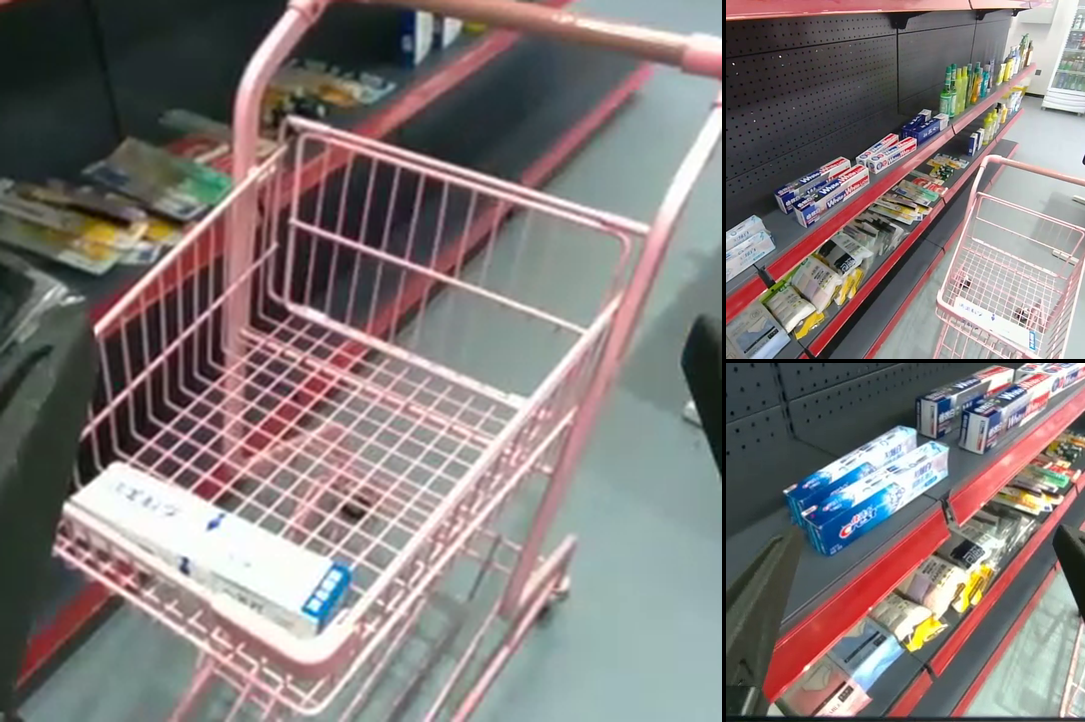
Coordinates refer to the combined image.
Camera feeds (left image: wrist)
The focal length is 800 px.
[INFO] farther-by the spot at (84, 642) vs the spot at (239, 562): 61.2 centimeters
[INFO] measured distance the spot at (5, 200) to the spot at (178, 509): 69.9 centimeters
[INFO] depth difference (the spot at (5, 54) farther than the spot at (178, 509)): 45.8 centimeters
